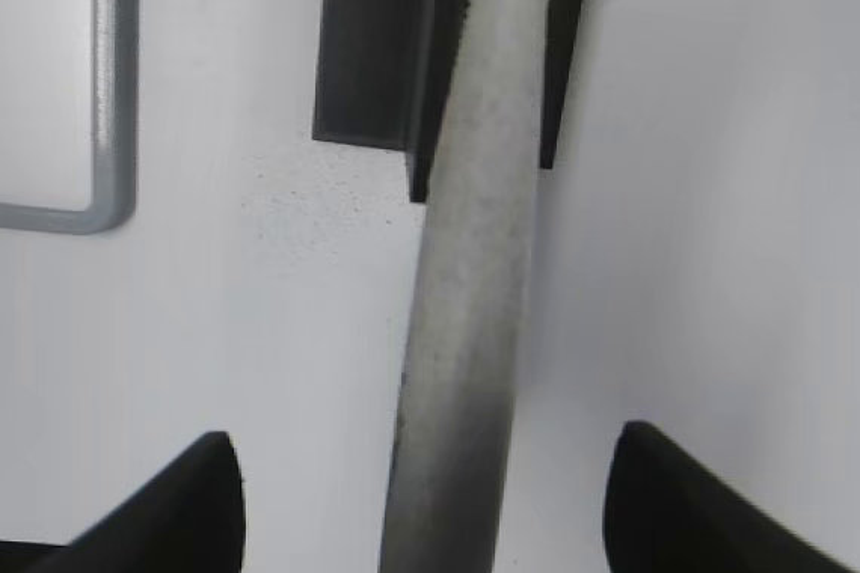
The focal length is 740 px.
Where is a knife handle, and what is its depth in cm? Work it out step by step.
Location: (457, 346)
Opposite edges: (408, 340), (517, 355)
Size in pixels = sqrt((517 - 408)^2 + (355 - 340)^2) = 110 px
Real size ≈ 1.7 cm
Depth = focal length * real size / size in pixels = 740 * 1.7 / 110 = 11.4 cm
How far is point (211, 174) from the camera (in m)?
0.24
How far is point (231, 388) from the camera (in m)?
0.26
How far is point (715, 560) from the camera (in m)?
0.09
